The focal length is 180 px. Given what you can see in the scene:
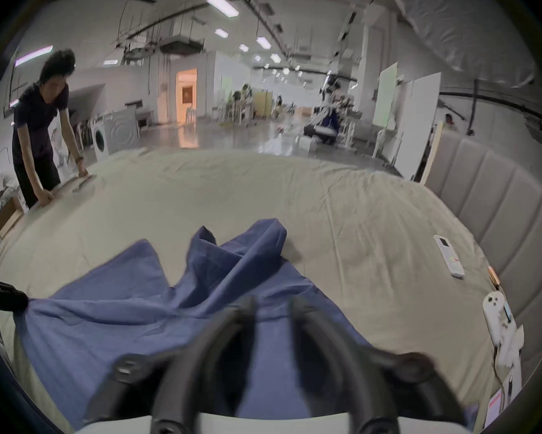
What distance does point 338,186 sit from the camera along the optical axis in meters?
0.524

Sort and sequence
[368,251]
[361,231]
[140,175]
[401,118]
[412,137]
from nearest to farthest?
[368,251]
[361,231]
[140,175]
[412,137]
[401,118]

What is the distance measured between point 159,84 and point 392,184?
793.4 cm

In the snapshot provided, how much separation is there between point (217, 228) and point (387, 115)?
158.06 inches

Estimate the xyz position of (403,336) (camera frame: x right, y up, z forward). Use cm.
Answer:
(18.9, -16.9, 16.5)

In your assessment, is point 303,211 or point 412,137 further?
point 412,137

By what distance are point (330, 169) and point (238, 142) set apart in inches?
108.90

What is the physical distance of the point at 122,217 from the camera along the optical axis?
0.330 meters

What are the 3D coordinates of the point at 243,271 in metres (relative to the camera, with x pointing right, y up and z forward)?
(-0.037, -0.072, 0.228)

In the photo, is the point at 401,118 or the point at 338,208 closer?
the point at 338,208

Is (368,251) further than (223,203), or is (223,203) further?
(223,203)

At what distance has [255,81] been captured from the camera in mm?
5178

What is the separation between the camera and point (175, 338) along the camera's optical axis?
0.487 feet

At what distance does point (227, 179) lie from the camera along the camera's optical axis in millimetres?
513

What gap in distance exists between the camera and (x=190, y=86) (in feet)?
17.470

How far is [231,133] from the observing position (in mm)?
3748

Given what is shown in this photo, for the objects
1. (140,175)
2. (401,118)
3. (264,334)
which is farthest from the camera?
(401,118)

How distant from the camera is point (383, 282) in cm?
24.3

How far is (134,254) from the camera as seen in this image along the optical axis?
245 millimetres

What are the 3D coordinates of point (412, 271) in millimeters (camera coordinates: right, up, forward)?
(273, -103, 260)

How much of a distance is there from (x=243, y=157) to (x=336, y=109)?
3.467 m

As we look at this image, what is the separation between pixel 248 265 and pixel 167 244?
0.539ft

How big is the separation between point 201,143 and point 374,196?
323.6cm
